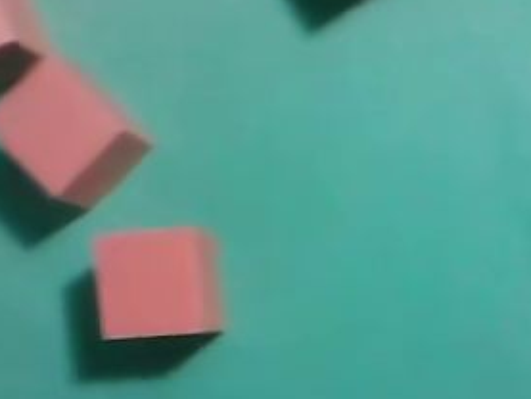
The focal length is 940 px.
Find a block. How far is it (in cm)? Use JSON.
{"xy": [158, 281], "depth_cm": 26.8}
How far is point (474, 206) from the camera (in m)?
0.289
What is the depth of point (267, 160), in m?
0.293
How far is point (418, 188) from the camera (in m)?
0.290
